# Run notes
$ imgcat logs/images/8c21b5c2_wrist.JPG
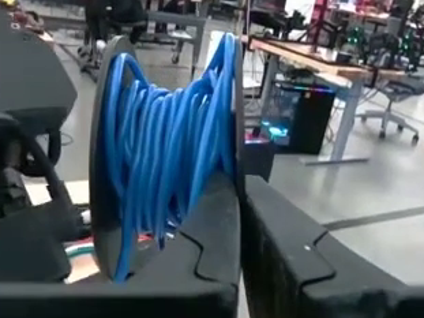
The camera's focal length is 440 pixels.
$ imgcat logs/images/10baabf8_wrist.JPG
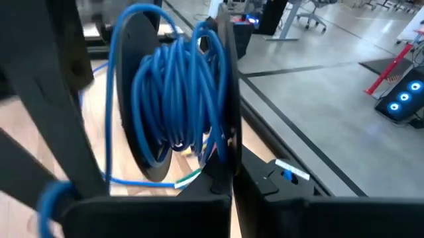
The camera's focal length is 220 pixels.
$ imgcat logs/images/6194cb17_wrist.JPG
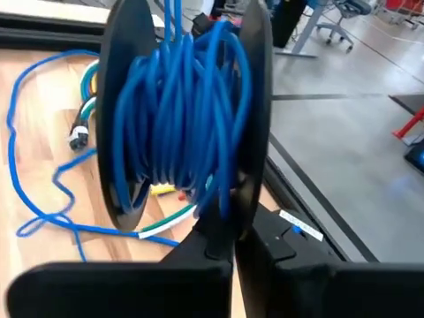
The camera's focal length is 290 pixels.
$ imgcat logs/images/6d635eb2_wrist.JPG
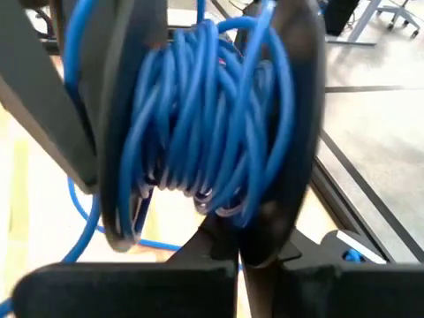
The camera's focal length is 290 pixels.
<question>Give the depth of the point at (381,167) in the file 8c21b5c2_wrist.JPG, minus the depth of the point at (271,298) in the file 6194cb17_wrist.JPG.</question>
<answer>3.44 meters</answer>
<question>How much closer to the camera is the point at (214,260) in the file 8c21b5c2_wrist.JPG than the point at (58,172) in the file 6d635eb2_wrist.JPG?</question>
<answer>0.22 meters</answer>
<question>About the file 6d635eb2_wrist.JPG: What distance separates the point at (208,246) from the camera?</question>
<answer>0.06 meters</answer>
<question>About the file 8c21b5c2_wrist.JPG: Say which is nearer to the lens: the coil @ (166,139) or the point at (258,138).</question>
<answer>the coil @ (166,139)</answer>
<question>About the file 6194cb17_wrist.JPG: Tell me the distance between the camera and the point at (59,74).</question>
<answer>0.39 meters</answer>
